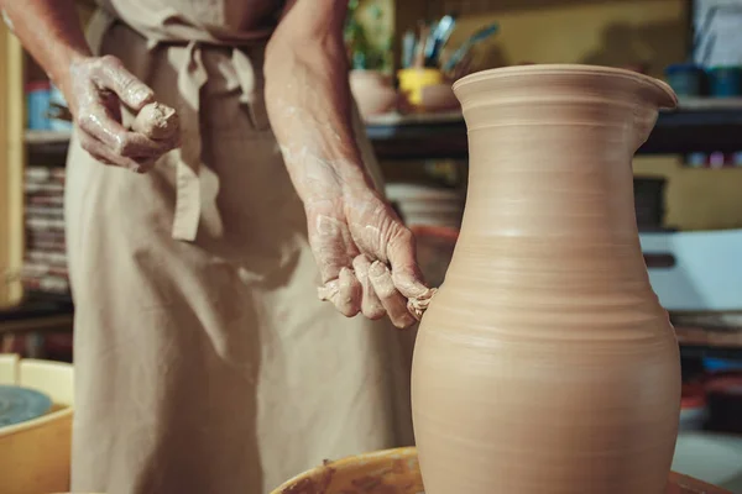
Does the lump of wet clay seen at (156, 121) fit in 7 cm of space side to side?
Yes
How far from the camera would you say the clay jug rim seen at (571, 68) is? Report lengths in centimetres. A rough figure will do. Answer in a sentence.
The clay jug rim seen at (571, 68) is at a depth of 77 cm.
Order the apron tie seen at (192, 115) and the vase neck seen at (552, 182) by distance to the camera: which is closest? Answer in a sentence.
In the comparison between the apron tie seen at (192, 115) and the vase neck seen at (552, 182), the closer to the camera is the vase neck.
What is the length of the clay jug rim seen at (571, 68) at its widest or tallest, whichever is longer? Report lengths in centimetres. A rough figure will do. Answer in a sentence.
Taking its longest dimension, the clay jug rim seen at (571, 68) measures about 16 cm.
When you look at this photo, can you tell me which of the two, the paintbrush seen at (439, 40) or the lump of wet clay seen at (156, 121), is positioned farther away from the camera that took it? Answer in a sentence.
Of the paintbrush seen at (439, 40) and the lump of wet clay seen at (156, 121), the one farther from the camera is the paintbrush.
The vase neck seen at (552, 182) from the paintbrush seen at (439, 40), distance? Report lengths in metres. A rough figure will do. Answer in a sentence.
A straight line from the vase neck seen at (552, 182) to the paintbrush seen at (439, 40) would be 1.23 m long.
